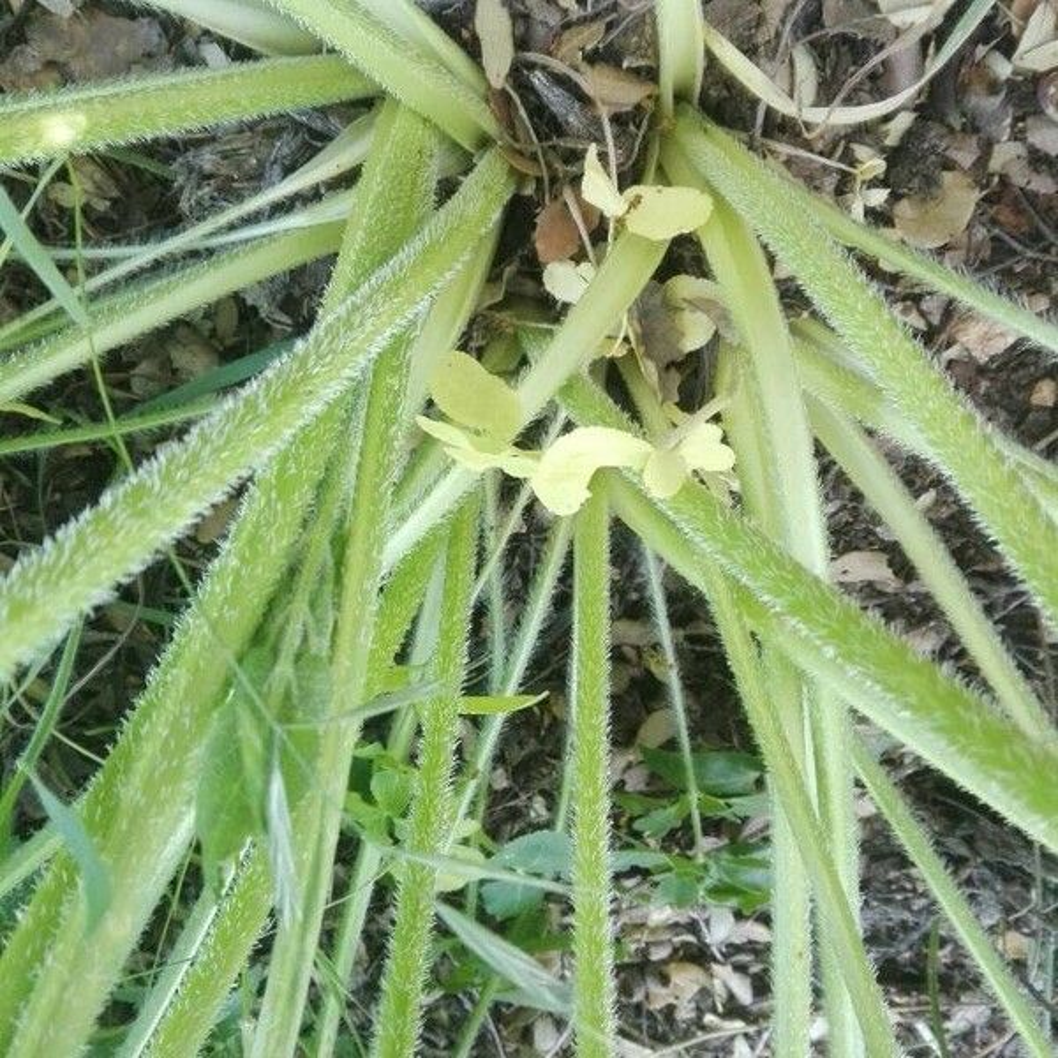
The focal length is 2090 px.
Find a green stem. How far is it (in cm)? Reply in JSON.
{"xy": [856, 651], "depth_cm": 63.8}
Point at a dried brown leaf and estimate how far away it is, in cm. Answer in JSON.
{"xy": [937, 212], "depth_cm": 87.5}
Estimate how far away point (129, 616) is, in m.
0.942
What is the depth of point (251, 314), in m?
0.932
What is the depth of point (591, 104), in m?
0.824
